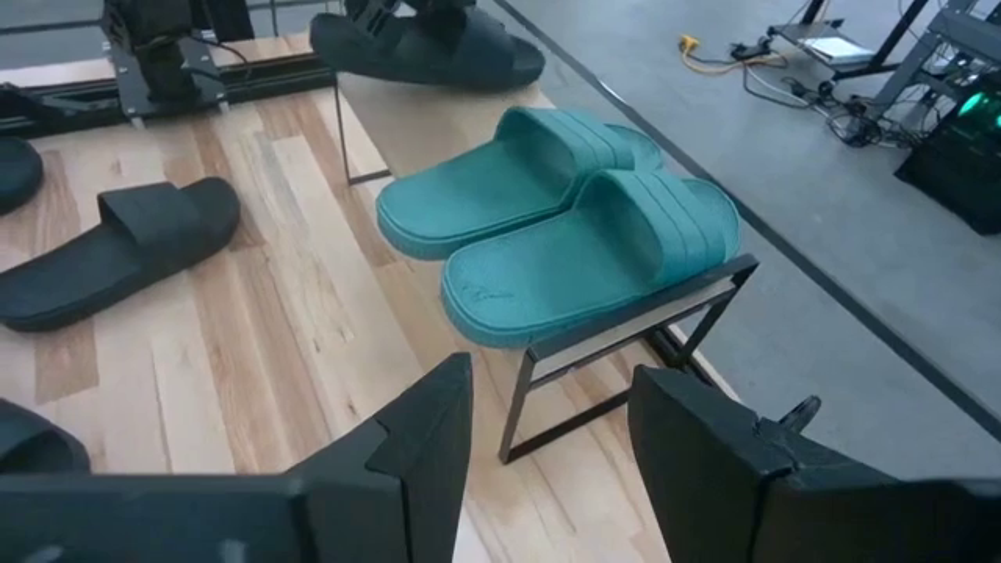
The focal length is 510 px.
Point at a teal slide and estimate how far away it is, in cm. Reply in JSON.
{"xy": [505, 185], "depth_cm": 41.4}
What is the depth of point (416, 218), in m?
0.373
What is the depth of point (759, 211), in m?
2.067
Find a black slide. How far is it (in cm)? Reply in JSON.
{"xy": [446, 47], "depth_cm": 48.5}
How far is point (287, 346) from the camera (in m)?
0.492
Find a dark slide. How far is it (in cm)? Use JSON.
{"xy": [19, 157], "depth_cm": 57.8}
